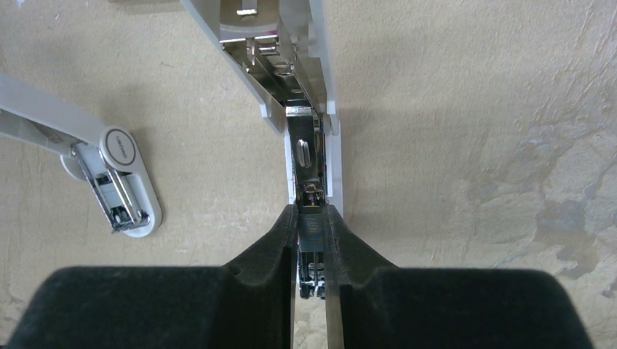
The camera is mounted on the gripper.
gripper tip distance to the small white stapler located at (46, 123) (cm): 12
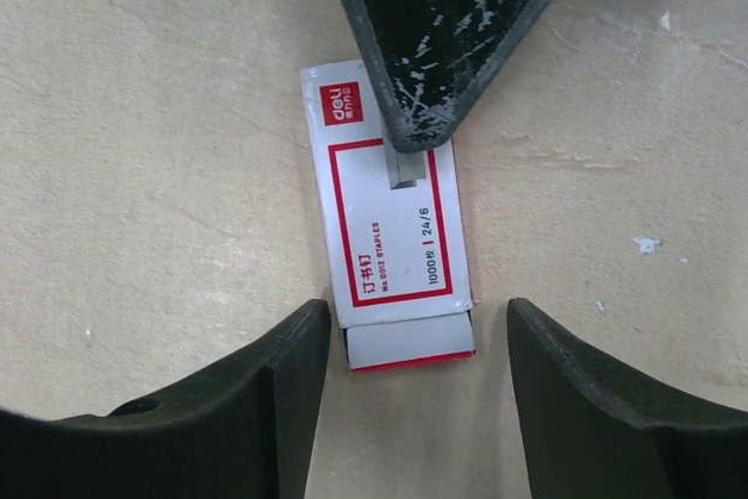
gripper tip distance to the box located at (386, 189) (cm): 4
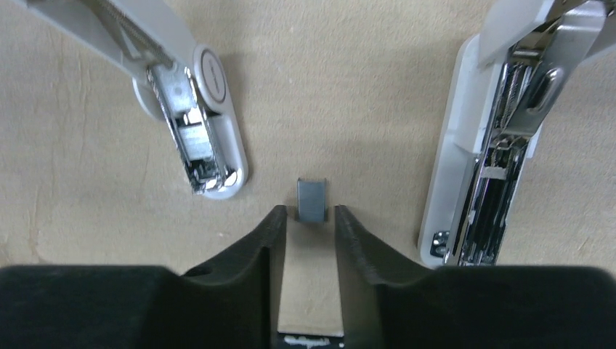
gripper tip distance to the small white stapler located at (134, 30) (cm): 10
